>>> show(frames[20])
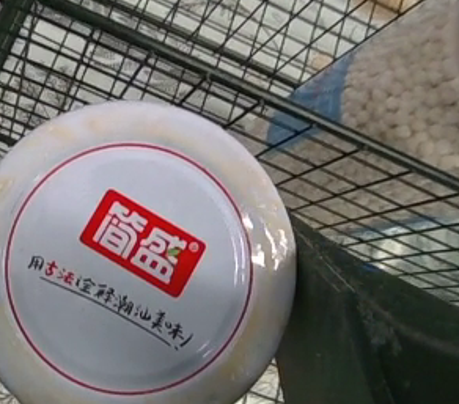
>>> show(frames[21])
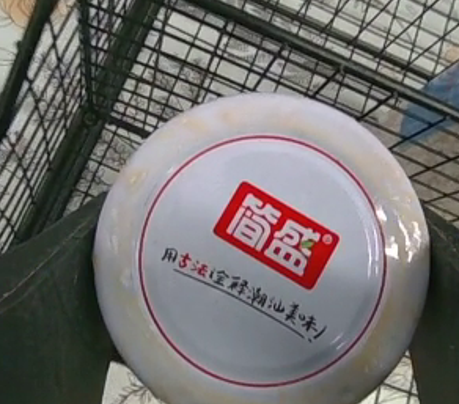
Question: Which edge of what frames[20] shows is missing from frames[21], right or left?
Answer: Right.

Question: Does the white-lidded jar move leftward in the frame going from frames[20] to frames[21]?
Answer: No.

